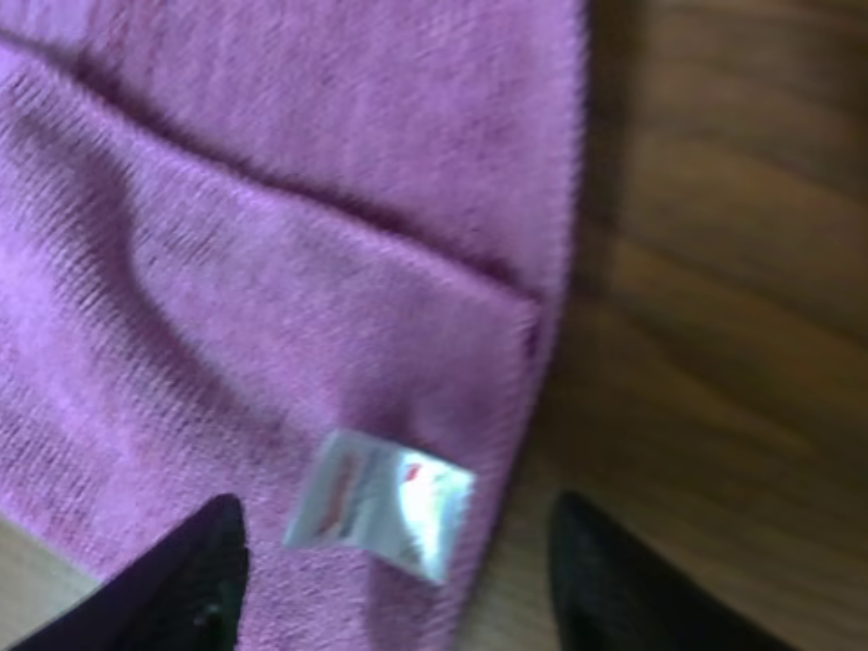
1. Which way should the purple cloth near (x=192, y=214) slide to reach the farther side edge of the photo, left or right?
right
2. Scanning this image right to left, as in Arabic, would you reach the purple cloth near (x=192, y=214) before or after the centre?
after
